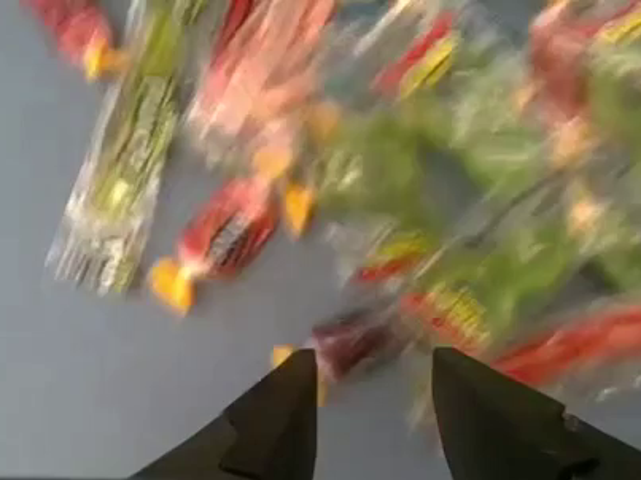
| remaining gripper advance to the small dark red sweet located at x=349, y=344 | 0.04 m. |
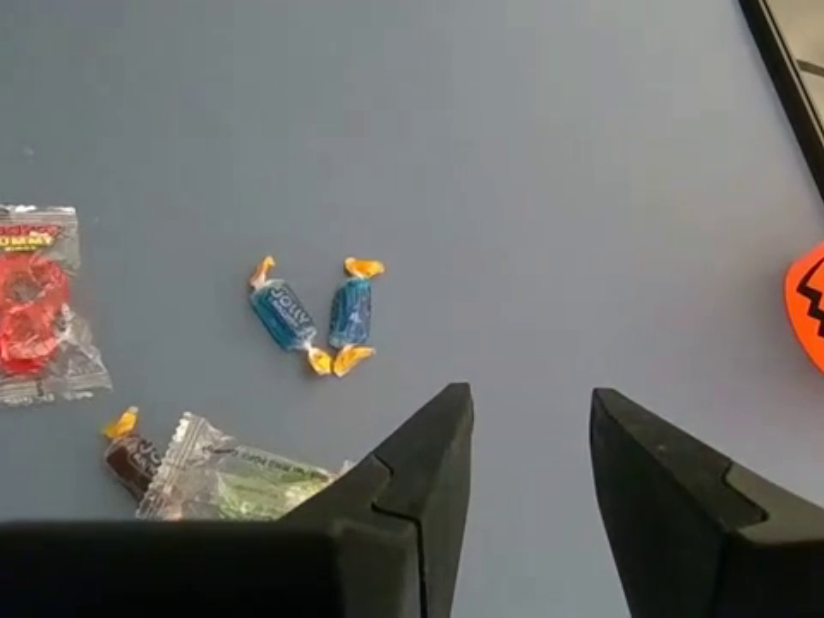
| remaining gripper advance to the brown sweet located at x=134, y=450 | 0.07 m. |
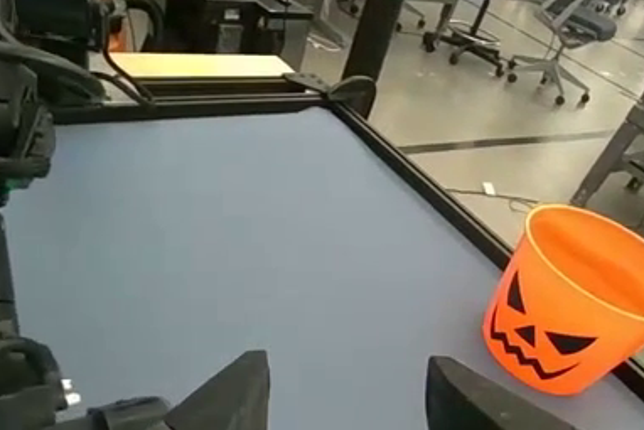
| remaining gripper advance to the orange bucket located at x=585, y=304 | 0.29 m. |
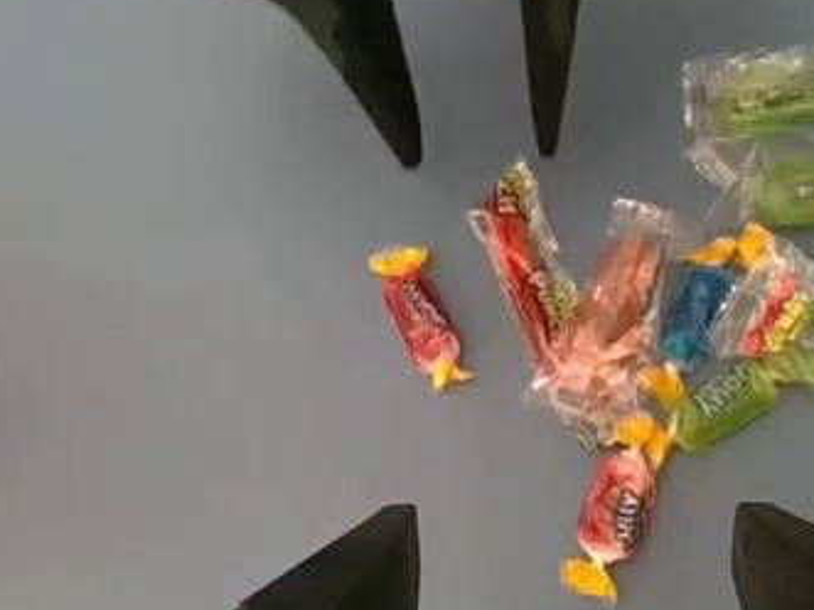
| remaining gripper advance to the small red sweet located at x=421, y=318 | 0.16 m. |
